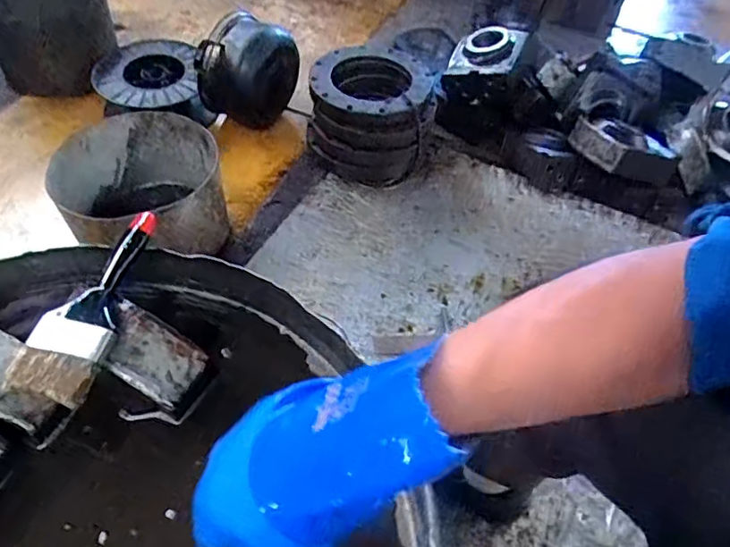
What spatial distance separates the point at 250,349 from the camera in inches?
23.41

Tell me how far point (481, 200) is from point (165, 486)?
3.229ft

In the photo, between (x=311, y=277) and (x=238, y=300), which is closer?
(x=238, y=300)

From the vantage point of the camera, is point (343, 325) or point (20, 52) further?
point (20, 52)

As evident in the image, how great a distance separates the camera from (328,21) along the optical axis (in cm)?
172.8

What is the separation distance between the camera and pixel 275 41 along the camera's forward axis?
119.9 centimetres

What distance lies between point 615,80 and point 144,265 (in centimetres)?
125.6

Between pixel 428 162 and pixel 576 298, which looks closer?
pixel 576 298

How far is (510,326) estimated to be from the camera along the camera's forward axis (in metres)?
0.32

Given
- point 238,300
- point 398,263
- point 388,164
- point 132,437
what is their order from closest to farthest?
point 132,437 → point 238,300 → point 398,263 → point 388,164

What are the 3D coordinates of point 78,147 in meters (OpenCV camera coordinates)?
(-0.520, -0.228, 1.029)

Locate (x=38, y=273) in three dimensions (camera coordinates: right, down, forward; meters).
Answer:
(-0.330, 0.000, 0.573)

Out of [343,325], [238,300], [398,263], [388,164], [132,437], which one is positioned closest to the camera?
[132,437]

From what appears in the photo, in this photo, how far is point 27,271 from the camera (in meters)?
0.57

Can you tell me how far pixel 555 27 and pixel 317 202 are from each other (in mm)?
1543

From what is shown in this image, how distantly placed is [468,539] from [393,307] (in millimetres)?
419

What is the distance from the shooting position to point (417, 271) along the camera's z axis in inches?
44.41

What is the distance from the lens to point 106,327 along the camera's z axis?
1.643ft

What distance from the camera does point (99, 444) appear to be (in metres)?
0.51

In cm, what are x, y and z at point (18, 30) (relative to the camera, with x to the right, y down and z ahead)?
(-80.2, -56.2, 131.2)

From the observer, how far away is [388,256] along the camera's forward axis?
1137 millimetres

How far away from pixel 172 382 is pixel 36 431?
0.12 metres

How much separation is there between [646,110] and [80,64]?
1.44 m
